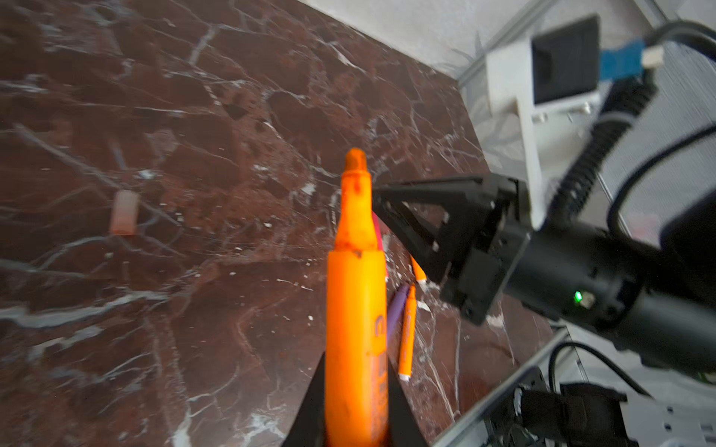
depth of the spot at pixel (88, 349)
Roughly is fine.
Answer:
Around 19 centimeters
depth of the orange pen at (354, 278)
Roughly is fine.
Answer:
Around 6 centimeters
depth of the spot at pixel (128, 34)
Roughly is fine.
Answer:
Around 28 centimeters
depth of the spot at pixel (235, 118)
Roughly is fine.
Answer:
Around 32 centimeters
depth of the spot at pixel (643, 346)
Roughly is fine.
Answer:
Around 13 centimeters
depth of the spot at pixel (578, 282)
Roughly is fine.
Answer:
Around 13 centimeters
